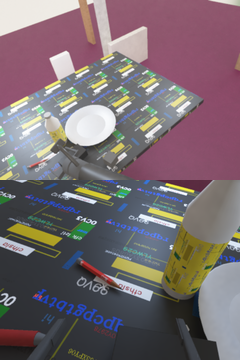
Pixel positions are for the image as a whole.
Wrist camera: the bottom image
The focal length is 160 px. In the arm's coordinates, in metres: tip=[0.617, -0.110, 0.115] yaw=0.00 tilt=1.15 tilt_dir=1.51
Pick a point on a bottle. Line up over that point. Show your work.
Bottle: pixel (208, 227)
Spot straight below the gripper: (118, 340)
Gap right in the image: about 0.084 m
Gap up in the image: about 0.088 m
Image right, in the arm's axes = (cos(yaw), sin(yaw)) = (cos(0.00), sin(0.00)) = (1.000, 0.000)
Image up, in the arm's axes = (-sin(yaw), cos(yaw)) = (0.000, 1.000)
Move = gap right * image right + gap up * image up = 0.084 * (1.000, 0.000) + 0.088 * (0.000, 1.000) = (0.084, 0.088) m
Target = tip + move = (0.617, -0.110) + (0.084, 0.088) = (0.701, -0.022) m
Distance to move = sqrt(0.084^2 + 0.088^2) = 0.122 m
Already lined up (within 0.02 m)? 0.122 >= 0.02, so no
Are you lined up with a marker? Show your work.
Marker: pixel (10, 337)
Spot straight below the gripper: (118, 340)
Gap right in the image: about -0.123 m
Gap up in the image: about 0.005 m
Image right, in the arm's axes = (cos(yaw), sin(yaw)) = (cos(0.00), sin(0.00)) = (1.000, 0.000)
Image up, in the arm's axes = (-sin(yaw), cos(yaw)) = (0.000, 1.000)
Move = gap right * image right + gap up * image up = -0.123 * (1.000, 0.000) + 0.005 * (0.000, 1.000) = (-0.123, 0.005) m
Target = tip + move = (0.617, -0.110) + (-0.123, 0.005) = (0.494, -0.105) m
Distance to move = sqrt((-0.123)^2 + 0.005^2) = 0.123 m
Lined up (within 0.02 m)? 0.123 >= 0.02, so no
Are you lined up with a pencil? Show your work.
Pencil: pixel (97, 273)
Spot straight below the gripper: (118, 340)
Gap right in the image: about -0.045 m
Gap up in the image: about 0.117 m
Image right, in the arm's axes = (cos(yaw), sin(yaw)) = (cos(0.00), sin(0.00)) = (1.000, 0.000)
Image up, in the arm's axes = (-sin(yaw), cos(yaw)) = (0.000, 1.000)
Move = gap right * image right + gap up * image up = -0.045 * (1.000, 0.000) + 0.117 * (0.000, 1.000) = (-0.045, 0.117) m
Target = tip + move = (0.617, -0.110) + (-0.045, 0.117) = (0.572, 0.007) m
Distance to move = sqrt((-0.045)^2 + 0.117^2) = 0.125 m
Lined up (within 0.02 m)? 0.125 >= 0.02, so no
